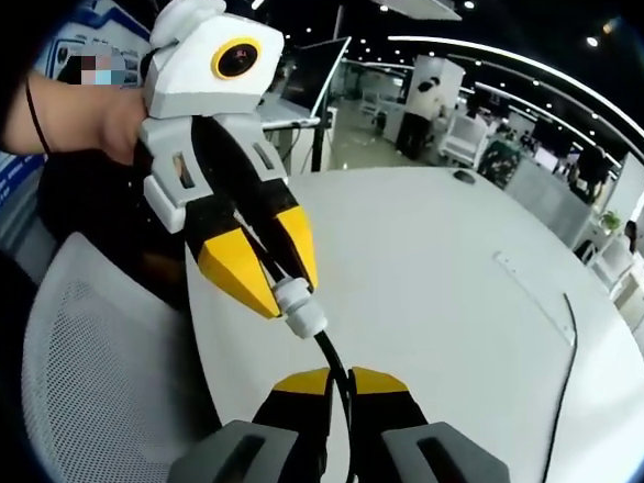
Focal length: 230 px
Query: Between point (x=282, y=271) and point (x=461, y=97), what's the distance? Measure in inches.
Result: The distance is about 203.6 inches.
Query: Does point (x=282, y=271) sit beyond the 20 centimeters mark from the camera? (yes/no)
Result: No.
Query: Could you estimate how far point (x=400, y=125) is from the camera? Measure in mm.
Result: 3349 millimeters.
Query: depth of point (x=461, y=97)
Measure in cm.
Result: 336.4 centimeters from the camera.
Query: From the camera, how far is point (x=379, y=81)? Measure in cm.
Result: I'd say 396.3 centimeters.
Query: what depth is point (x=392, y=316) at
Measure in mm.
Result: 294 millimeters or so.
